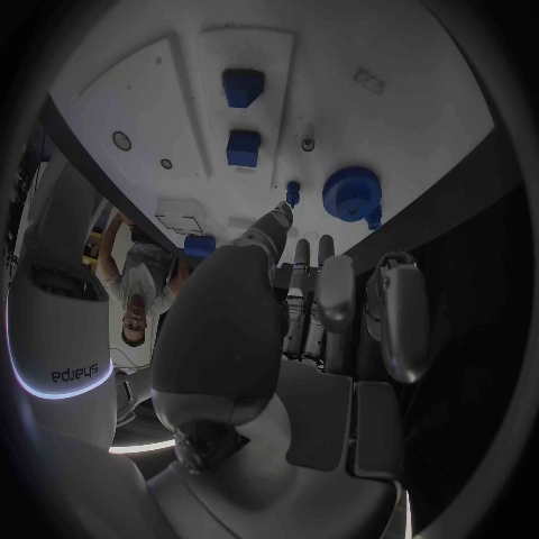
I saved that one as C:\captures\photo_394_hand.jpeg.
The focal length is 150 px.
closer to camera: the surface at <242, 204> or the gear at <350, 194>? The gear at <350, 194>, it seems.
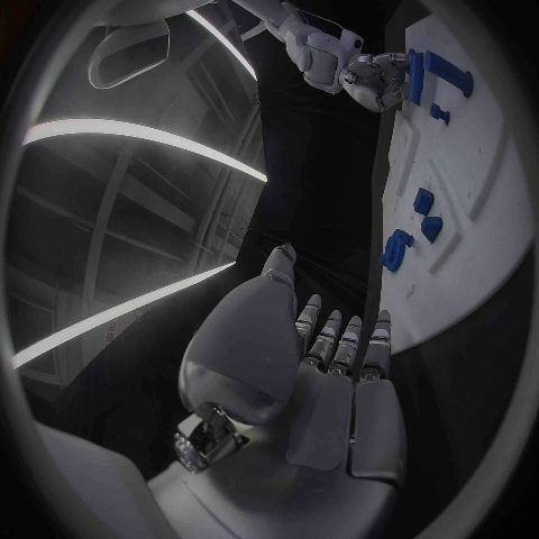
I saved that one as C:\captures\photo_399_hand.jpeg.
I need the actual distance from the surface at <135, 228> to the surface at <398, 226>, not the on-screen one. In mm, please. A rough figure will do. Just about 2587 mm.
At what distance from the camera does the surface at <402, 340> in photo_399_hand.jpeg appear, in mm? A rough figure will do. It's about 122 mm away.
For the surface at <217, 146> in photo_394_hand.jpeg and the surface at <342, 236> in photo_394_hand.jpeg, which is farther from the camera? The surface at <342, 236> in photo_394_hand.jpeg, by depth.
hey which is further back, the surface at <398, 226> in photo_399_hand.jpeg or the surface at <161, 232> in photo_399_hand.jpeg The surface at <161, 232> in photo_399_hand.jpeg is further.
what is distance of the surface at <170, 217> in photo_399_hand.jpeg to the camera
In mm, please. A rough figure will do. Estimated at 1956 mm.
